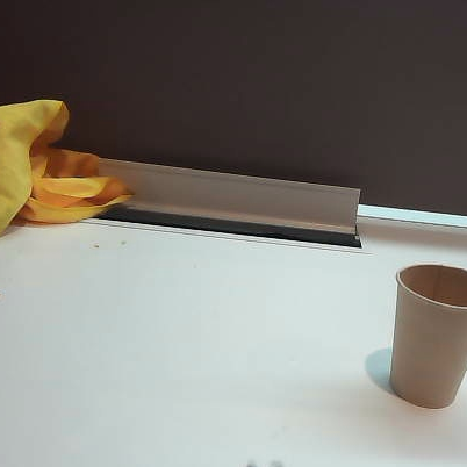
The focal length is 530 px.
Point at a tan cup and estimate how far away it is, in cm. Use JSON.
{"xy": [442, 333], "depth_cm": 36.3}
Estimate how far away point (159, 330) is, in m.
0.454
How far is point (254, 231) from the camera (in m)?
0.697
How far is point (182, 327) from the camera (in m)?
0.463
